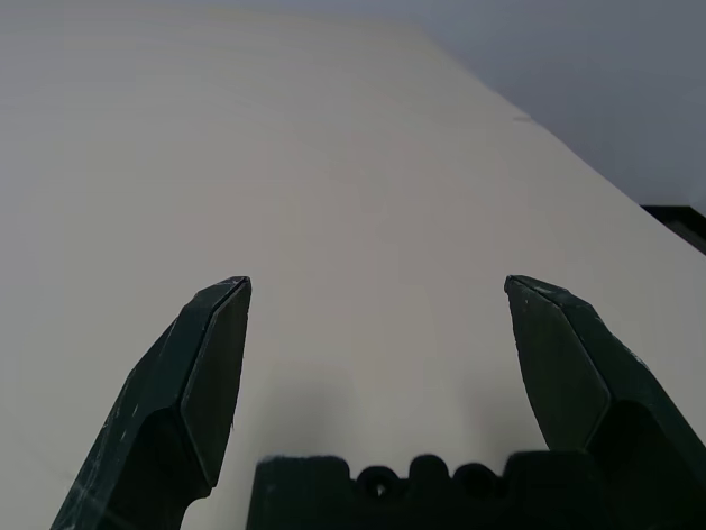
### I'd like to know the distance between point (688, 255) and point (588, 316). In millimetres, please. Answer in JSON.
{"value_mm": 267}

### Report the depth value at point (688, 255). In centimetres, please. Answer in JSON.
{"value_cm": 29.3}

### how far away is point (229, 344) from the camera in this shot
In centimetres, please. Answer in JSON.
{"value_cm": 10.1}

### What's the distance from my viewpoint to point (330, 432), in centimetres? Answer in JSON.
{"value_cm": 16.1}

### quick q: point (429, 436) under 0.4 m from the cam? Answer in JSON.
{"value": true}

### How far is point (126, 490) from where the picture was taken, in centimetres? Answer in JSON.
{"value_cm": 6.5}

